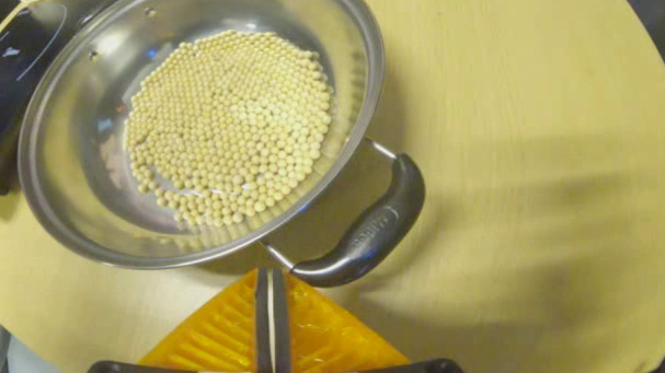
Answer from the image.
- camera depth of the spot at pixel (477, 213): 9.3 in
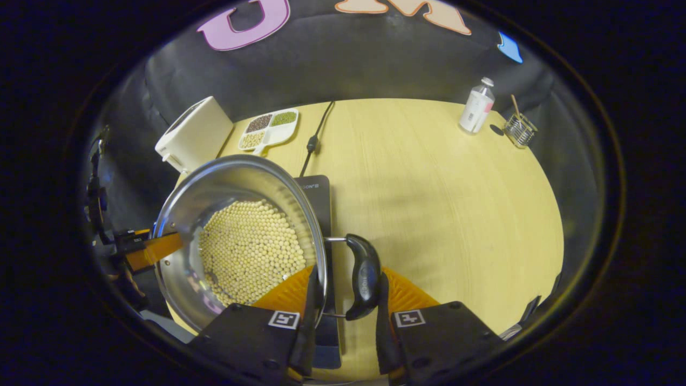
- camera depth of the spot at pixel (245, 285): 7.4 in
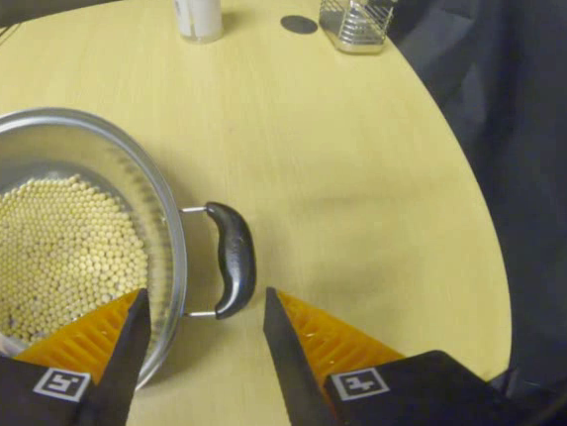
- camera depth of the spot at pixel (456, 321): 11.8 in
